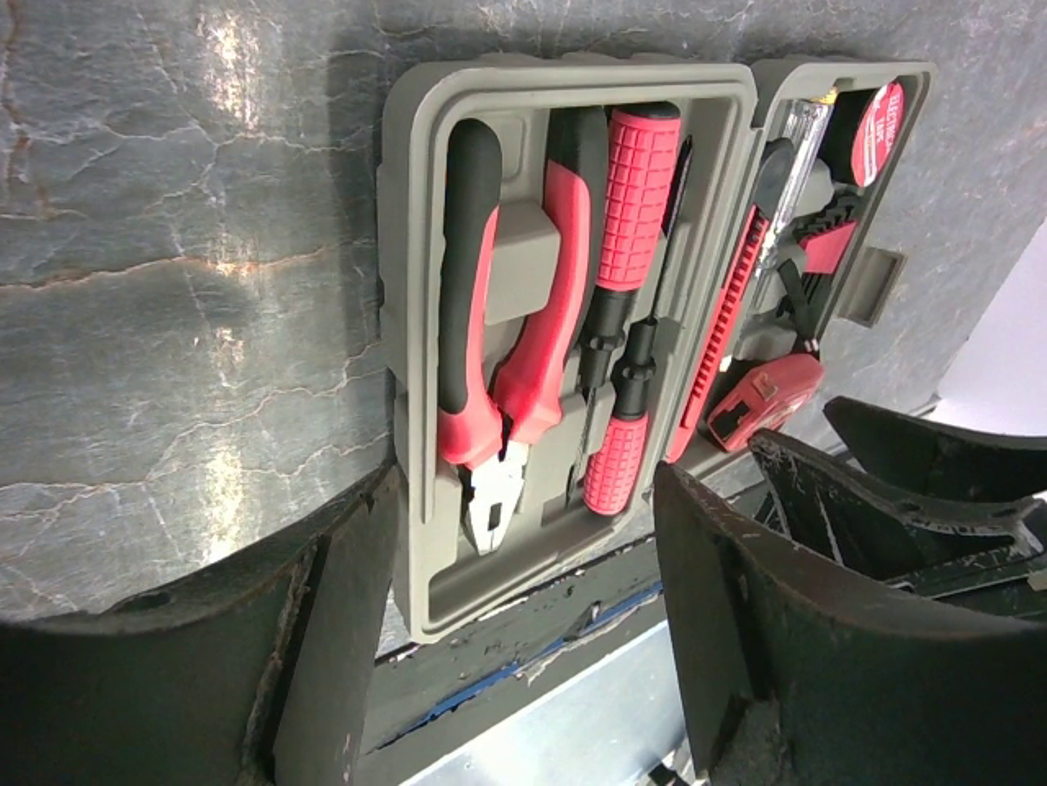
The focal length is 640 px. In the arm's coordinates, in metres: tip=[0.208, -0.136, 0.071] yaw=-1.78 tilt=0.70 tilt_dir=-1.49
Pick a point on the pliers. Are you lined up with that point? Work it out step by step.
Pliers: pixel (485, 433)
Going straight down, the gripper lands at: (432, 395)
Gap right in the picture ≈ 0.016 m
Gap up in the picture ≈ -0.023 m
Picture right, in the arm's axes = (cos(yaw), sin(yaw)) = (cos(-1.78), sin(-1.78)) = (-0.208, -0.978)
Picture up, in the arm's axes = (-sin(yaw), cos(yaw)) = (0.978, -0.208)
Move = gap right × picture right + gap up × picture up = 0.016 × (-0.208, -0.978) + (-0.023) × (0.978, -0.208) = (-0.026, -0.011) m
New position = tip + move = (0.208, -0.136) + (-0.026, -0.011) = (0.182, -0.147) m
Distance to move = √((-0.026)² + (-0.011)²) = 0.028 m
Lined up (within 0.02 m)? 0.028 ≥ 0.02, so no
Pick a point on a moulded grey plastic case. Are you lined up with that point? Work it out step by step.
Moulded grey plastic case: pixel (445, 585)
Going straight down, the gripper lands at: (432, 395)
Gap right in the picture ≈ 0.003 m
Gap up in the picture ≈ -0.108 m
Picture right, in the arm's axes = (cos(yaw), sin(yaw)) = (cos(-1.78), sin(-1.78)) = (-0.208, -0.978)
Picture up, in the arm's axes = (-sin(yaw), cos(yaw)) = (0.978, -0.208)
Move = gap right × picture right + gap up × picture up = 0.003 × (-0.208, -0.978) + (-0.108) × (0.978, -0.208) = (-0.106, 0.020) m
New position = tip + move = (0.208, -0.136) + (-0.106, 0.020) = (0.102, -0.116) m
Distance to move = √((-0.106)² + 0.020²) = 0.108 m
Lined up (within 0.02 m)? 0.108 ≥ 0.02, so no
